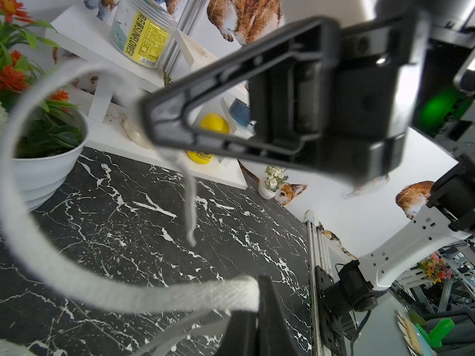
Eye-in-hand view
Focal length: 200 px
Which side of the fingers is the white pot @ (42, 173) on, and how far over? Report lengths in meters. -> left: 0.223 m
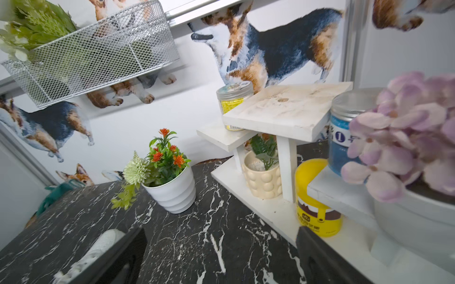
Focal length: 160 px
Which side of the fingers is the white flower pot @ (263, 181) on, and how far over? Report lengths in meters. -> right: 0.091 m
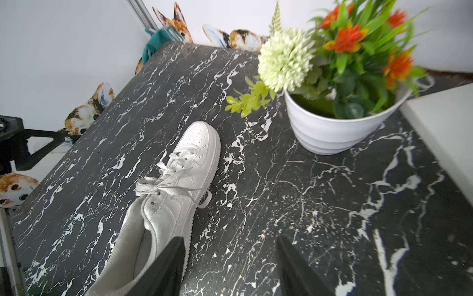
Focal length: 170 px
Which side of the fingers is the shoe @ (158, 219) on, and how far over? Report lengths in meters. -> left: 0.096 m
